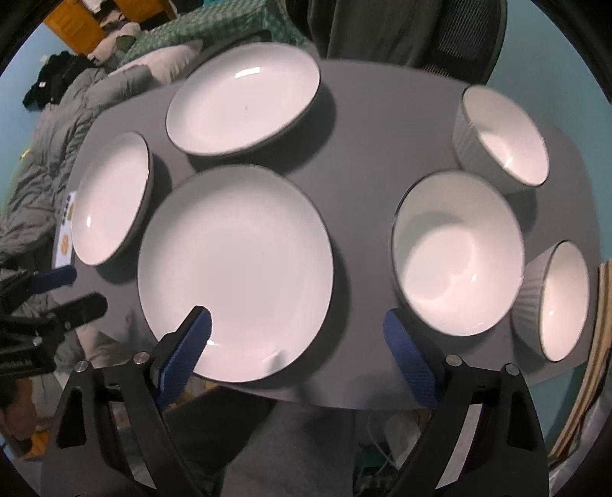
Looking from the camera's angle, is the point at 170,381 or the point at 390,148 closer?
the point at 170,381

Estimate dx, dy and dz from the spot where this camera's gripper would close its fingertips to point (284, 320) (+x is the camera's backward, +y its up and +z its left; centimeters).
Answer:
(-4.2, -1.7, 1.1)

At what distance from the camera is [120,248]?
192 millimetres

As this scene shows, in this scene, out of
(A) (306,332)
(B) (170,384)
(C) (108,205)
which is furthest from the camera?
(C) (108,205)

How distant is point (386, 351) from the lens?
0.15 metres

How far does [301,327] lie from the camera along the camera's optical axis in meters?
0.17

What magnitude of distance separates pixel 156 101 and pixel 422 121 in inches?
13.73

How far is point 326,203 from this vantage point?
0.594 feet

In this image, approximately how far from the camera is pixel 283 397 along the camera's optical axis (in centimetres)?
16.1

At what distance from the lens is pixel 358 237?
172 millimetres

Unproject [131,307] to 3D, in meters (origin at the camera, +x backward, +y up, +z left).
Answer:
(-0.200, -0.062, 0.175)

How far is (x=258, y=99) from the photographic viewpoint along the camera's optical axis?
0.20 meters

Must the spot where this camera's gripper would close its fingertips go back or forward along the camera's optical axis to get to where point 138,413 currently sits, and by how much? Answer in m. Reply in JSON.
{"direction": "back", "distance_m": 0.089}

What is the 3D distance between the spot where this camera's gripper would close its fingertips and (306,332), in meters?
0.04

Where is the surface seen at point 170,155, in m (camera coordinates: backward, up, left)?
(-0.222, 0.104, 0.142)

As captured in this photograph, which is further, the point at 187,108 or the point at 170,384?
the point at 187,108

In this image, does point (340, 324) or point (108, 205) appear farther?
point (108, 205)

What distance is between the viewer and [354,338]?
0.16m

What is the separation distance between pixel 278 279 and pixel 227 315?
0.170 feet

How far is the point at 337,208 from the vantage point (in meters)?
0.18

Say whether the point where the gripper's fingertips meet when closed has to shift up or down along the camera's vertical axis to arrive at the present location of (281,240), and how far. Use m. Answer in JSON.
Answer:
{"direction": "up", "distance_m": 0.043}

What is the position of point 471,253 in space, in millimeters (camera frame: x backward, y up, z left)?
(-150, -4, -137)

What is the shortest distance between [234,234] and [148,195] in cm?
10.7

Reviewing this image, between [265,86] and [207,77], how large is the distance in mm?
76

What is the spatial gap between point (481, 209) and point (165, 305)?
10.92 inches

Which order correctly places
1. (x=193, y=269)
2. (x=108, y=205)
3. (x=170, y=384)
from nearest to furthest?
(x=170, y=384), (x=193, y=269), (x=108, y=205)

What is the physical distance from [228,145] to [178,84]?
18.5cm
